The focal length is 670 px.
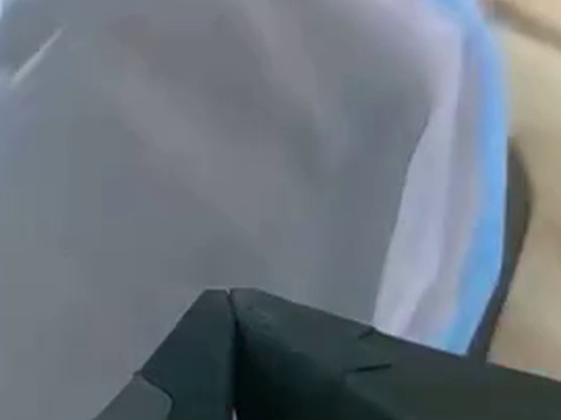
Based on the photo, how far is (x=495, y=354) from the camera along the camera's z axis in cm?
28.7

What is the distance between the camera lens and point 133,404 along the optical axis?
0.07 metres

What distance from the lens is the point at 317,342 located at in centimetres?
8.0

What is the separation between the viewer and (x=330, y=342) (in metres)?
0.08

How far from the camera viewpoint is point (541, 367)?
0.27 metres

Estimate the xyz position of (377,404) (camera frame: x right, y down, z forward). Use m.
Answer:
(0.008, 0.017, 0.060)

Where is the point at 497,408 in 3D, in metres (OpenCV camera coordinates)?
(0.018, 0.017, 0.062)

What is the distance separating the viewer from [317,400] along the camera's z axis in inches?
2.83

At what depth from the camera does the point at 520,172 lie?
291 millimetres

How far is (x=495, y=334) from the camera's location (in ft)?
0.94

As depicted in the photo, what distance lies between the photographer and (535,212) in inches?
11.19
